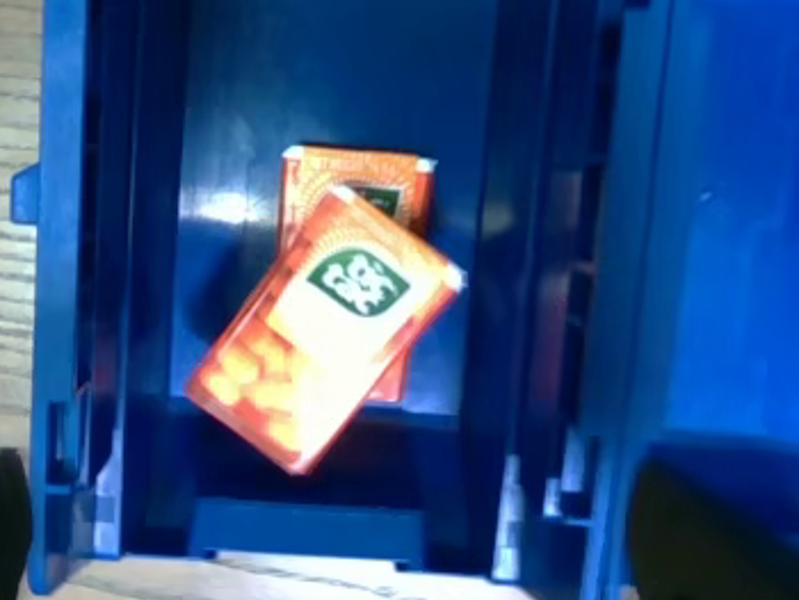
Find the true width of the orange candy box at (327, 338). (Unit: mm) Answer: ~32 mm.
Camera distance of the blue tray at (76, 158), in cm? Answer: ~10.8 cm.
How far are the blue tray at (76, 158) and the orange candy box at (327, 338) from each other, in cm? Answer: ~6.8 cm.
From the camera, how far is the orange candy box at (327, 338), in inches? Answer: ~6.1 in.
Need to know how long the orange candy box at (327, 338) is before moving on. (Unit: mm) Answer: ~55 mm.
